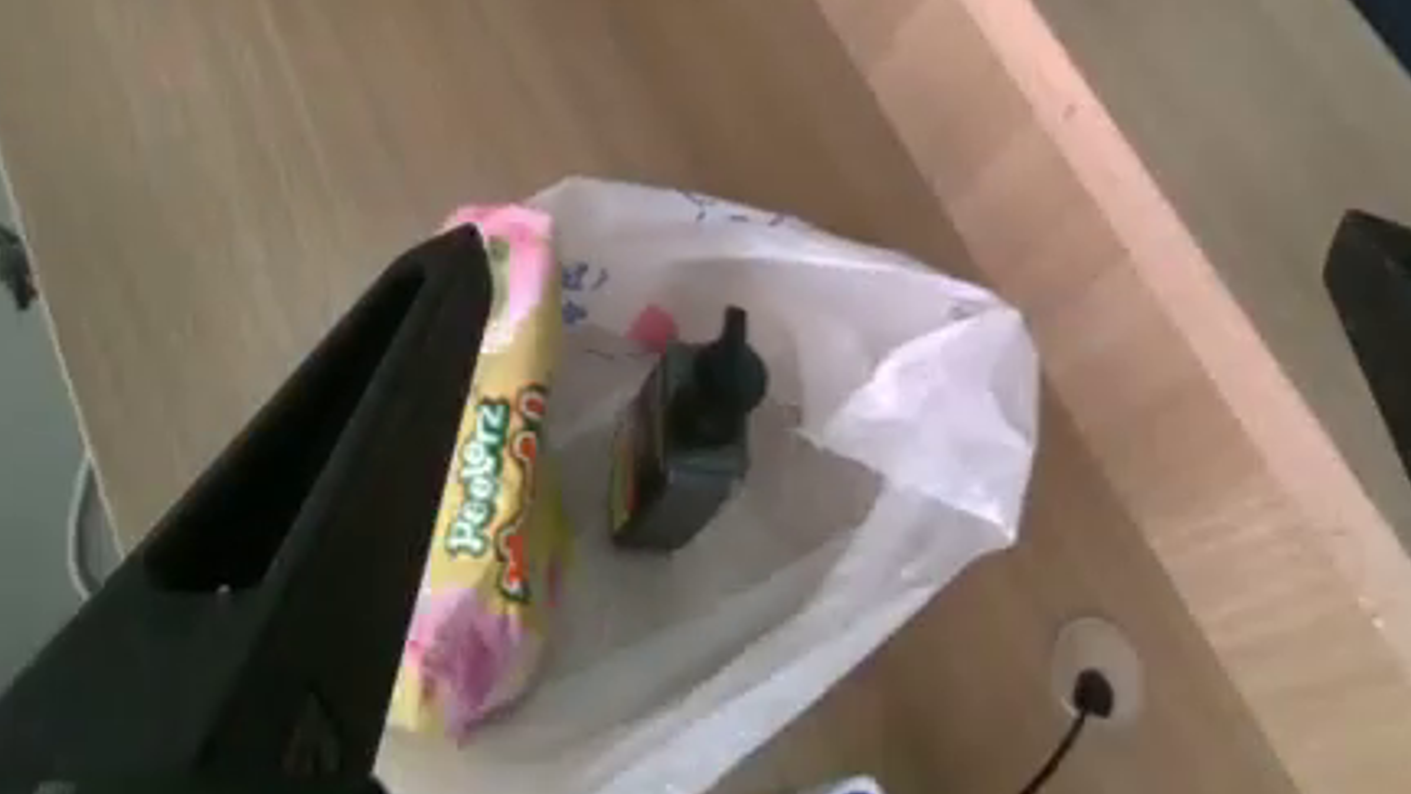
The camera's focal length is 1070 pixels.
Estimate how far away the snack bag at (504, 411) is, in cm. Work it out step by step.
True span ≈ 19.4 cm
Edge pixels: (465, 737), (529, 209)
Span in pixels = √((529 − 465)² + (737 − 209)²) = 532 px
Depth = focal length × true span / span in pixels = 1070 × 19.4 / 532 = 39.0 cm
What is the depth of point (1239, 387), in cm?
33.2
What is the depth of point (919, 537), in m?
0.377
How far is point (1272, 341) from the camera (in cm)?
32.5
